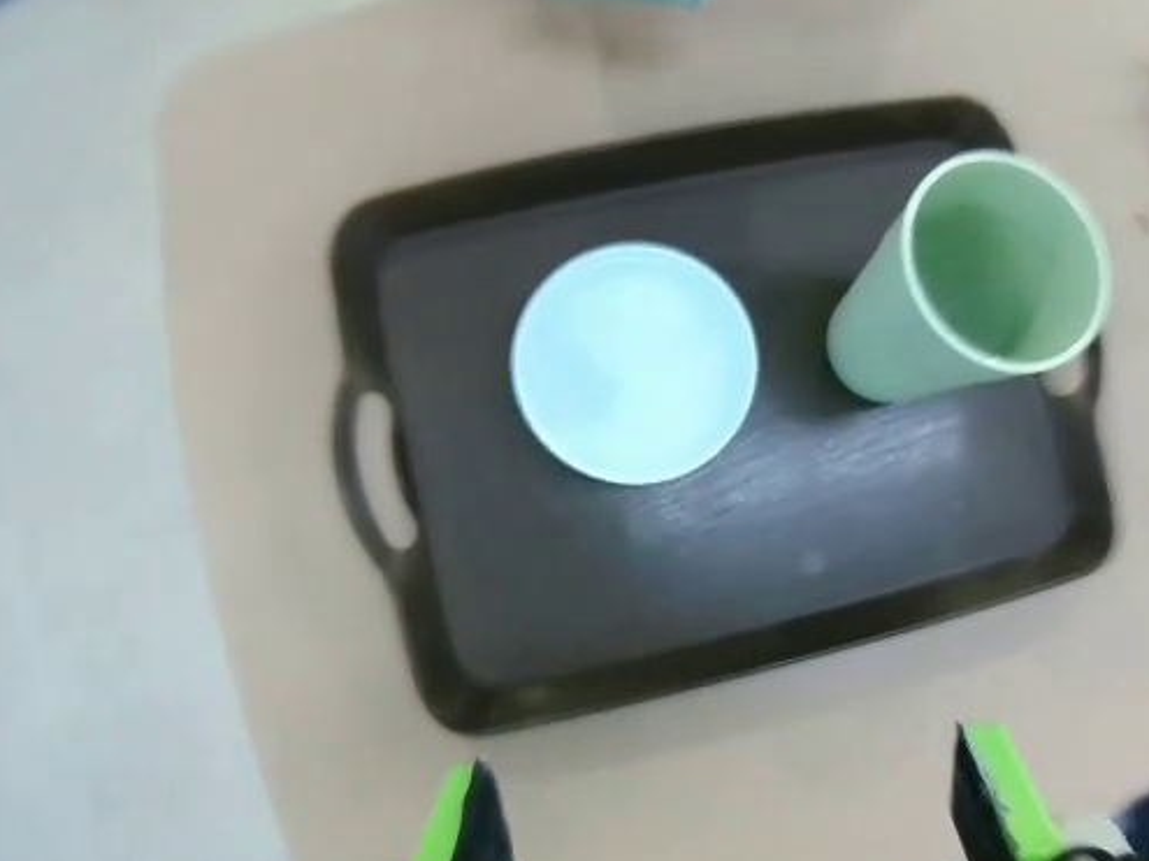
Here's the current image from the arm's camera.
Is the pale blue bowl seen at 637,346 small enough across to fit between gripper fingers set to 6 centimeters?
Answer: No.
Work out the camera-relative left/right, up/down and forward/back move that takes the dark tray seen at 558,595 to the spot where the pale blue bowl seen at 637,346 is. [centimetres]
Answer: 4.2 centimeters to the right, 12.6 centimeters up and 2.0 centimeters back.
